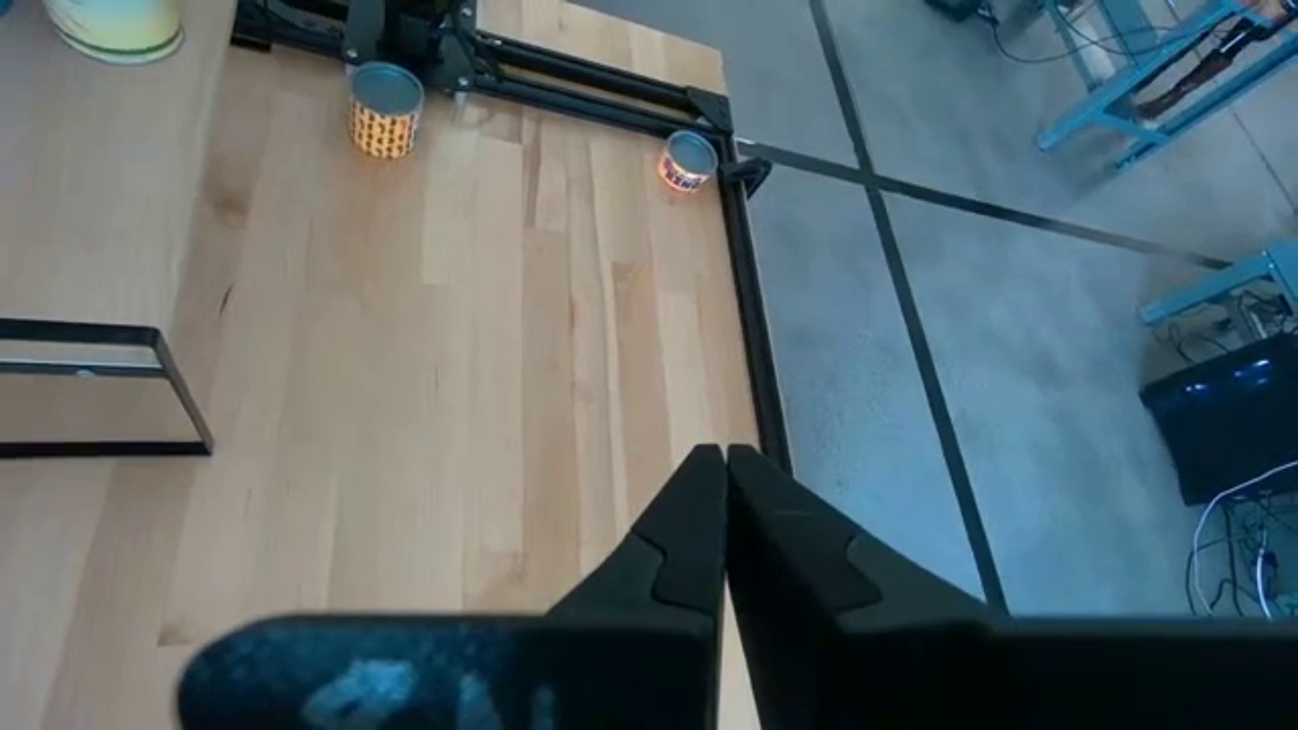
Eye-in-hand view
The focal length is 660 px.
grip width for the can at x=386, y=84: 2.4 inches
the can at x=386, y=84 longest visible dimension: 3.3 inches
